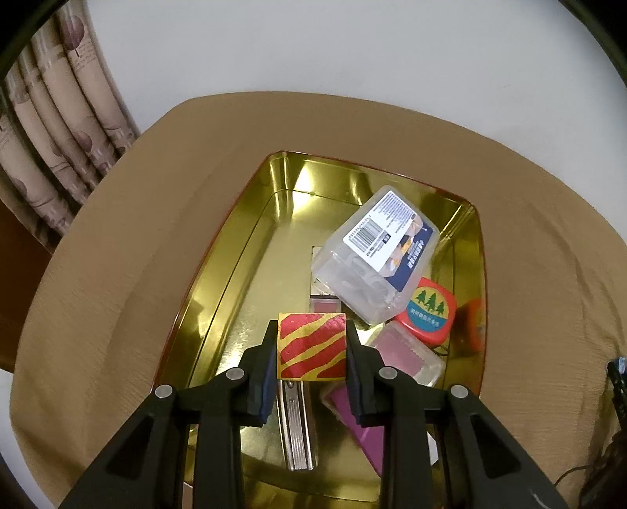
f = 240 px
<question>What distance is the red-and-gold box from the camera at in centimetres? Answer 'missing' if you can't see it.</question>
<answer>10.1 cm</answer>
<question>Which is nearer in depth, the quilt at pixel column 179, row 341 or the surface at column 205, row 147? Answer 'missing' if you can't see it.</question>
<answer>missing</answer>
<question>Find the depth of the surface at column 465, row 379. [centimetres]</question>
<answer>11.4 cm</answer>
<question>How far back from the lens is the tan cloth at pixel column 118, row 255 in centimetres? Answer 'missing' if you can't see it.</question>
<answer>19.7 cm</answer>
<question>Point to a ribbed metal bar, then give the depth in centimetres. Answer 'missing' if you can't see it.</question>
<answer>column 299, row 429, 10.6 cm</answer>
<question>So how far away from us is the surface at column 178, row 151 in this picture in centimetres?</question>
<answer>27.6 cm</answer>
